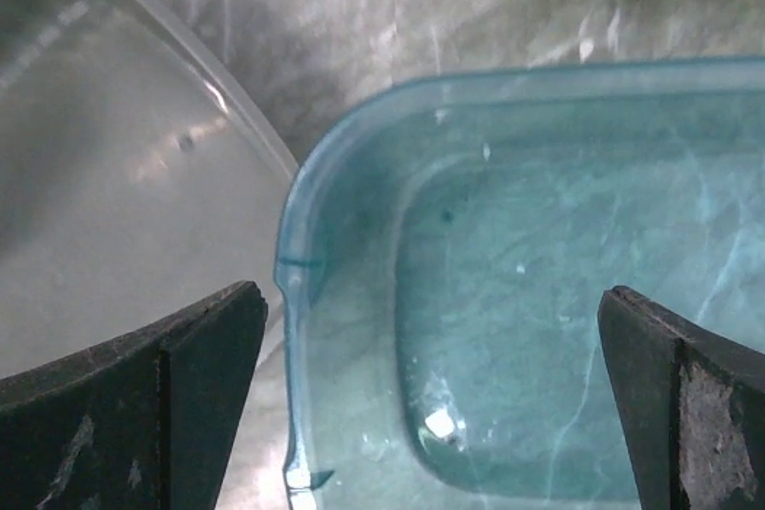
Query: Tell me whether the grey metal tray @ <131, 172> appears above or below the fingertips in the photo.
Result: Above.
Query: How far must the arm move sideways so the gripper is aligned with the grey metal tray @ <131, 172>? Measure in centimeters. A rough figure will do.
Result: Left: 19 centimetres.
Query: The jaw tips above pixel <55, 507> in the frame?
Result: Yes.
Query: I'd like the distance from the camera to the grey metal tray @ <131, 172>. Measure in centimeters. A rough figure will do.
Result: ~34 centimetres.
